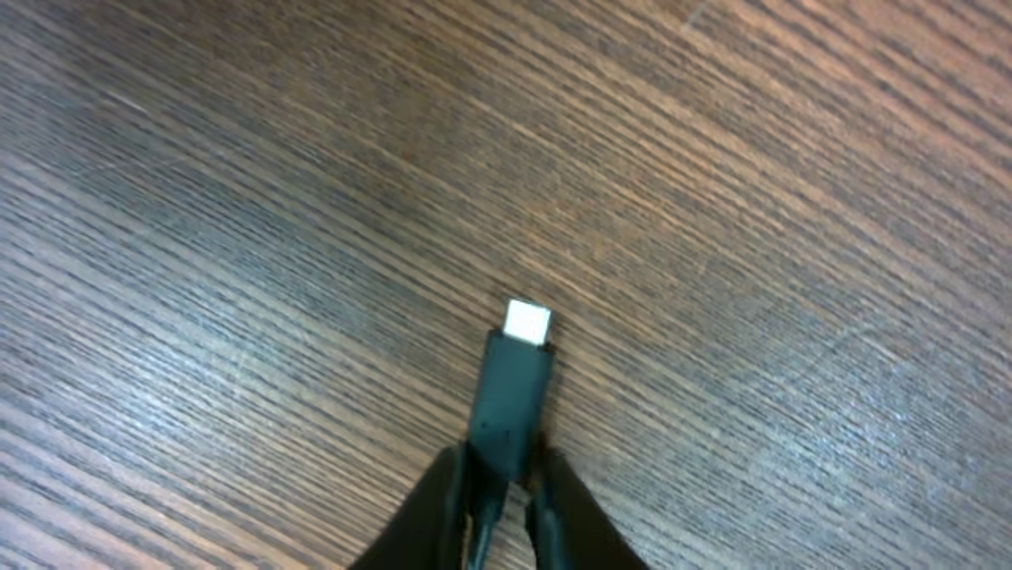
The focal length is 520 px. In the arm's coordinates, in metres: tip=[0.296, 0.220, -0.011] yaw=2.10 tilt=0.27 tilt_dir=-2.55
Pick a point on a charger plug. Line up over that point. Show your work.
Charger plug: at (514, 395)
Spot straight below the gripper: (500, 471)
Offset right in the picture ≈ 0.002 m
Offset up in the picture ≈ 0.016 m
Picture right, in the arm's axes = (cos(yaw), sin(yaw)) = (cos(2.10), sin(2.10)) = (-0.505, 0.863)
Picture up, in the arm's axes = (-sin(yaw), cos(yaw)) = (-0.863, -0.505)
Move = offset right × picture right + offset up × picture up = 0.002 × (-0.505, 0.863) + 0.016 × (-0.863, -0.505) = (-0.015, -0.006) m
Goal = tip + move = (0.296, 0.220) + (-0.015, -0.006) = (0.281, 0.214) m
Length of the move = √((-0.015)² + (-0.006)²) = 0.016 m
Lined up to begin with (within 0.02 m)? 0.016 < 0.02, so yes
